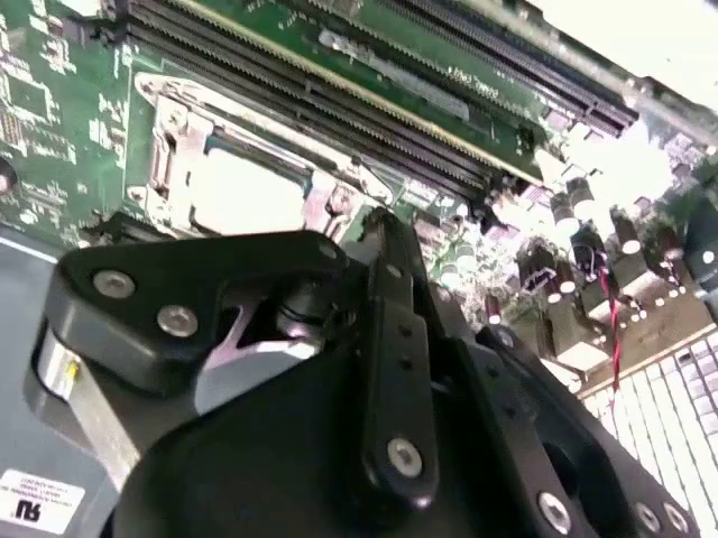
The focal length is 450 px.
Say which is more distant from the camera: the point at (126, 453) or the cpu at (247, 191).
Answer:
the cpu at (247, 191)
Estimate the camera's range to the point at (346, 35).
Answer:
13.1 centimeters
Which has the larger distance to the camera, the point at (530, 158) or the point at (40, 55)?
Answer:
the point at (40, 55)
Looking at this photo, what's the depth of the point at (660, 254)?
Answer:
16.9 centimeters
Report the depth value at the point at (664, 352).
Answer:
16.4 centimeters
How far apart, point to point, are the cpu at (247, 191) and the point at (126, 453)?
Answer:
12.5 centimeters
